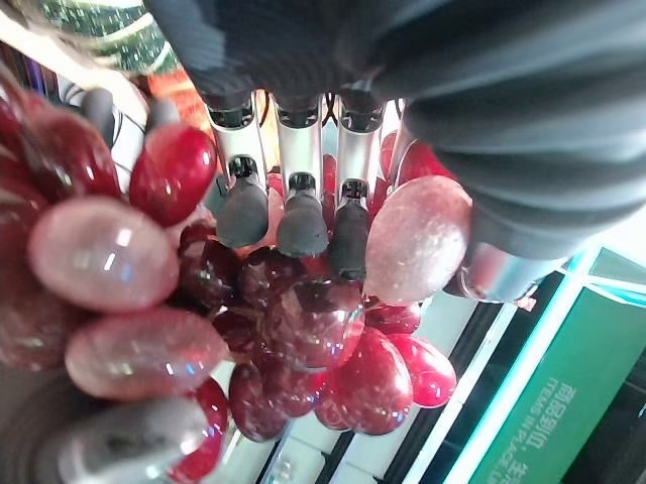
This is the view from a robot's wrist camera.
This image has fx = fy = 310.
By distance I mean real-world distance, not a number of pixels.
(1) How far apart, point to point, are the spot at pixel column 566, row 225 and the spot at pixel column 143, row 444? A rough figure will do. Say it as you would aloud.
Solution: Four inches.
(2) What depth does the camera see the spot at pixel column 124, row 347 at? A rough figure will do. Say it as you would aloud.
Solution: Three inches.
(3) distance camera the spot at pixel column 255, row 152
A rough figure will do. Say it as you would aloud.
Solution: Five inches.
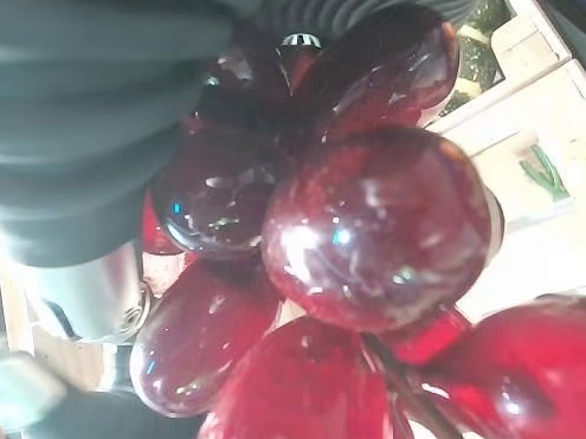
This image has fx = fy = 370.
(4) How far apart, point to point, are the spot at pixel column 89, row 257 and the spot at pixel column 539, row 380? A rough figure will do. Say it as you would aloud.
Solution: Three inches.
(5) What depth does the camera see the spot at pixel column 309, row 322 at? A rough figure will do. Say it as you would aloud.
Solution: Three inches.
(6) distance camera the spot at pixel column 114, row 241
A rough figure will do. Say it as you would aloud.
Solution: Three inches.
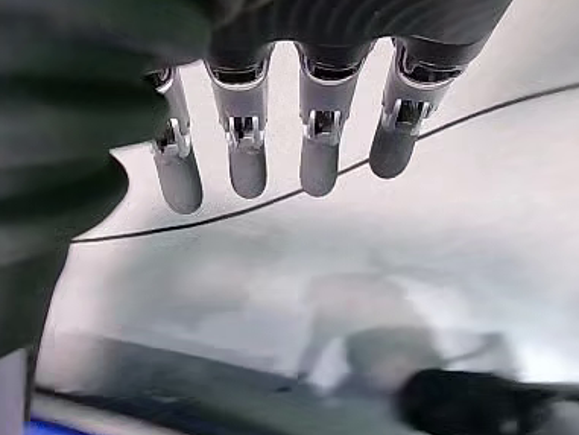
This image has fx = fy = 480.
(7) How far apart, point to point, are the spot at pixel column 298, row 368 and the spot at pixel column 459, row 260? A rough figure will do. Say it as you would aloud.
Solution: Nine inches.
(8) What depth does the camera see the spot at pixel column 356, row 248 at? A rough figure will do. Say it as you would aloud.
Solution: Twenty-two inches.
(9) distance camera the spot at pixel column 459, row 260
A rough figure will do. Say it as you would aloud.
Solution: Twenty-one inches.
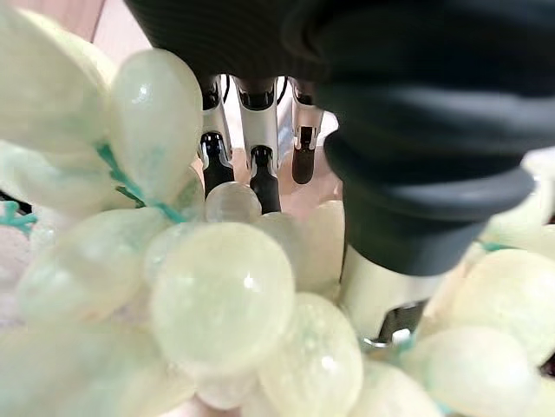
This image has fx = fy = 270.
(10) How far apart, point to point, are the spot at pixel column 199, row 110 and the spot at pixel column 75, row 166? A rough figure will do. Say it as you would aloud.
Solution: Two inches.
(11) What depth does the camera see the spot at pixel column 231, row 23 at? A rough figure will do. Say it as you would aloud.
Solution: Three inches.
(12) distance camera the spot at pixel column 107, row 281
A rough figure will do. Say it as you would aloud.
Solution: Three inches.
